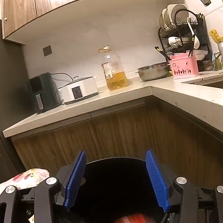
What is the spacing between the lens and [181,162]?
0.512 m

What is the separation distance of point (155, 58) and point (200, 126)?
3.421 feet

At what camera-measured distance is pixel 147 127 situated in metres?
0.755

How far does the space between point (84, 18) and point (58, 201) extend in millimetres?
1425

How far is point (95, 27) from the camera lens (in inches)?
45.09

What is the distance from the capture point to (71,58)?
1212mm

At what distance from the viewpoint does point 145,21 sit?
1.119m

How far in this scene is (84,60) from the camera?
1215mm

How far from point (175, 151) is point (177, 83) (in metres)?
0.297

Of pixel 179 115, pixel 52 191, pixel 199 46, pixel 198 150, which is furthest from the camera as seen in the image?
pixel 199 46

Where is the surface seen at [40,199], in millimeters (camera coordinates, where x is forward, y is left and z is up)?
(59, 39, -46)

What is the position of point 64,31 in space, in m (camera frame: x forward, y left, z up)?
(1.157, 0.450, 0.762)

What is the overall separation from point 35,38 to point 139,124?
1296 millimetres

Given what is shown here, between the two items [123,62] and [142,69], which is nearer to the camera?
[142,69]

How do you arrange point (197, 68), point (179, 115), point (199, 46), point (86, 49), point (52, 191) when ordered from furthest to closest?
1. point (86, 49)
2. point (199, 46)
3. point (197, 68)
4. point (179, 115)
5. point (52, 191)

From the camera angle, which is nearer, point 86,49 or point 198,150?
point 198,150

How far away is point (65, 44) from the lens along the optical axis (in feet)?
3.893

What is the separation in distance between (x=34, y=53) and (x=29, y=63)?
114 mm

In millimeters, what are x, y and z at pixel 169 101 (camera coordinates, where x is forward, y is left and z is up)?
(449, -192, 35)

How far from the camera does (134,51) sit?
3.904ft

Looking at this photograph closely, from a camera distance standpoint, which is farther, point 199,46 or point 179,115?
point 199,46

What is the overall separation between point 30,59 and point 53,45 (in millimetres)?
290

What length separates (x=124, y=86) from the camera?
104.2cm
